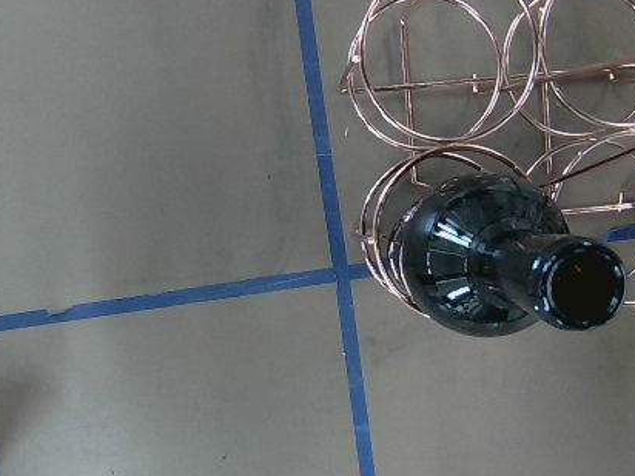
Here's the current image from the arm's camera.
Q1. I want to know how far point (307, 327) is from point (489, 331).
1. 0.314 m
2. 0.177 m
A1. 2.

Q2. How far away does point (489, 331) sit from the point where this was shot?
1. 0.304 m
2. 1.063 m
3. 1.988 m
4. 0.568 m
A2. 1.

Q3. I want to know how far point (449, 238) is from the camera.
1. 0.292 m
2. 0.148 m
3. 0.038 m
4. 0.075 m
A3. 1.

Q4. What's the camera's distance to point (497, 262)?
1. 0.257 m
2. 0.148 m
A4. 1.

